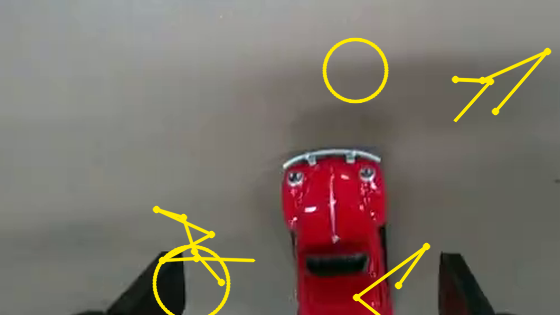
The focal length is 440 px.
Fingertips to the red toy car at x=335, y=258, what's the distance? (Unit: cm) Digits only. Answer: 2.3
